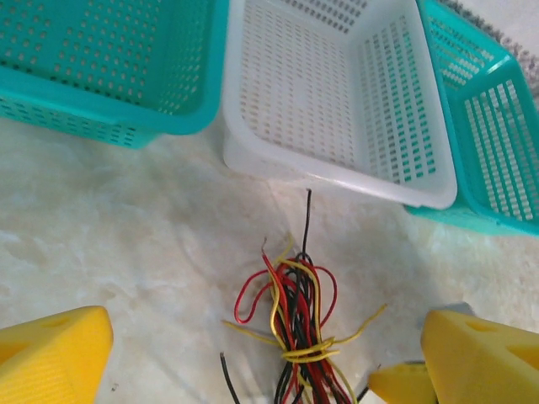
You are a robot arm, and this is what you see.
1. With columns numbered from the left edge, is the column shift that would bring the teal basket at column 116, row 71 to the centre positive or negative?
Positive
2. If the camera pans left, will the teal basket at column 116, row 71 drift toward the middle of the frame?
Yes
